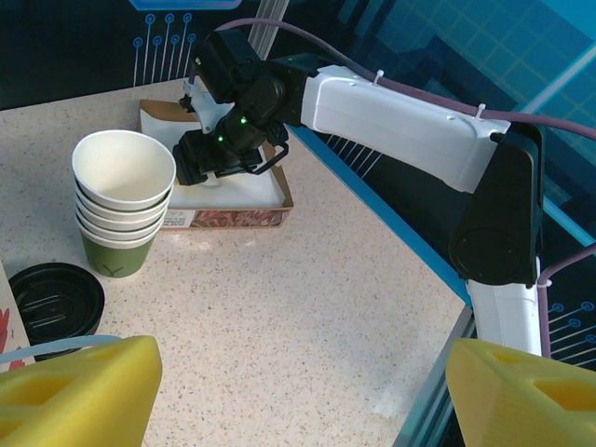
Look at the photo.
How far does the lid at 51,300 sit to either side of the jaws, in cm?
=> left: 25.6 centimetres
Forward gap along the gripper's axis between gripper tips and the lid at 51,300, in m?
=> 0.217 metres
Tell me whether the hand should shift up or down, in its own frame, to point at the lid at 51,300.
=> down
